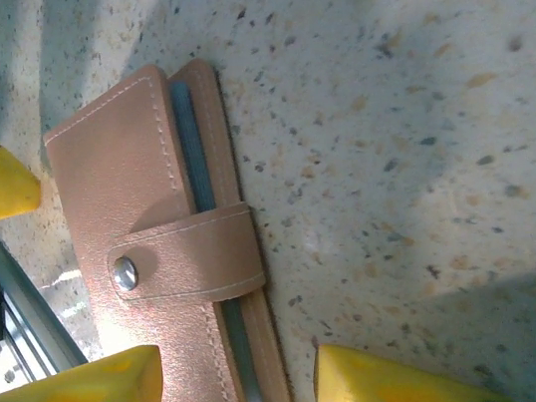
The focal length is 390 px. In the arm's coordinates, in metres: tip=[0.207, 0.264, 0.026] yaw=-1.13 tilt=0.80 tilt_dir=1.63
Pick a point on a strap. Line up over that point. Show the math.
Strap: at (201, 256)
Going straight down, the gripper lands at: (273, 343)
Gap right in the picture ≈ -0.010 m
Gap up in the picture ≈ 0.025 m
Picture right, in the arm's axes = (cos(yaw), sin(yaw)) = (cos(-1.13), sin(-1.13)) = (0.427, -0.904)
Picture up, in the arm's axes = (-sin(yaw), cos(yaw)) = (0.904, 0.427)
Move = gap right · picture right + gap up · picture up = -0.010 · (0.427, -0.904) + 0.025 · (0.904, 0.427) = (0.018, 0.020) m
New position = tip + move = (0.207, 0.264) + (0.018, 0.020) = (0.225, 0.284) m
Length of the move = √(0.018² + 0.020²) = 0.027 m
Lined up to begin with (within 0.02 m)? 0.027 ≥ 0.02, so no
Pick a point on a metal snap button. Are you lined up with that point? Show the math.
Metal snap button: at (123, 271)
Going straight down, the gripper lands at: (273, 343)
Gap right in the picture ≈ -0.038 m
Gap up in the picture ≈ 0.016 m
Picture right, in the arm's axes = (cos(yaw), sin(yaw)) = (cos(-1.13), sin(-1.13)) = (0.427, -0.904)
Picture up, in the arm's axes = (-sin(yaw), cos(yaw)) = (0.904, 0.427)
Move = gap right · picture right + gap up · picture up = -0.038 · (0.427, -0.904) + 0.016 · (0.904, 0.427) = (-0.002, 0.041) m
New position = tip + move = (0.207, 0.264) + (-0.002, 0.041) = (0.205, 0.305) m
Length of the move = √((-0.002)² + 0.041²) = 0.041 m
Lined up (within 0.02 m)? 0.041 ≥ 0.02, so no
